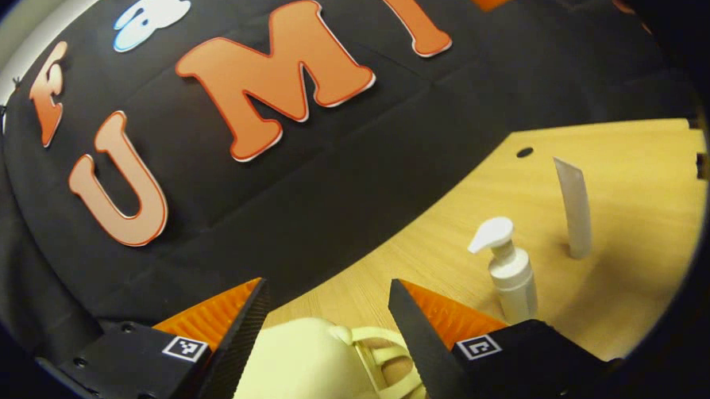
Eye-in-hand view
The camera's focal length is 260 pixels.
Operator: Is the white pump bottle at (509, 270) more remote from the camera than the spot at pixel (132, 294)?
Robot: No.
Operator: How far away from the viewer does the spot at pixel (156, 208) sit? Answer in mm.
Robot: Close to 478 millimeters.
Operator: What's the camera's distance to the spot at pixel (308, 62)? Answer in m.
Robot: Approximately 0.497 meters.
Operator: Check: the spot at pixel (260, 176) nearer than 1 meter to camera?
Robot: Yes.
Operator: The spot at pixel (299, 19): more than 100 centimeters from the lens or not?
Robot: No.
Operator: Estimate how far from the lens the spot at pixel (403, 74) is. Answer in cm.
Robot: 56.9 centimeters, roughly.
